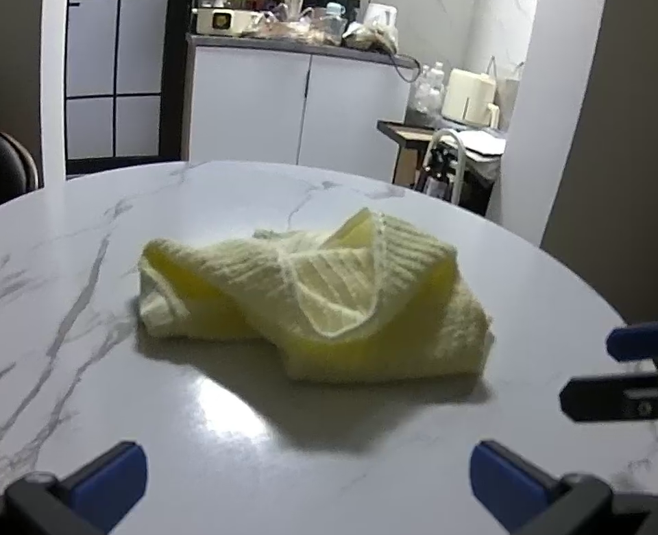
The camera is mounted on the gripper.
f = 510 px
Prompt: Give me the range from the camera to pixel <452, 1>. Give it in m. Roughly is fine. Reply in plain English.
Response: Pixel <452, 1> has a depth from the camera of 2.5 m.

Prompt: Is pixel <635, 483> or is pixel <229, 79> the farther one from the camera? Reply in plain English.
Response: Comparing pixel <229, 79> and pixel <635, 483>, the more distant object is pixel <229, 79>.

Prompt: i need the depth for pixel <477, 30>
Give it in m. Roughly is fine. Reply in plain English.
Response: Pixel <477, 30> is at a depth of 2.6 m.

Prompt: Estimate how far from the lens pixel <259, 470> is. Give it in m. Roughly is fine. Reply in plain English.
Response: Pixel <259, 470> sits 0.2 m from the camera.

Prompt: Please report the distance between the lens and pixel <290, 96>. Give it in m. Roughly is fine. Reply in plain English.
Response: Pixel <290, 96> is at a depth of 2.1 m.

Prompt: I'm checking: pixel <342, 385> further than 0.2 m from the camera? True or false?
Response: True.

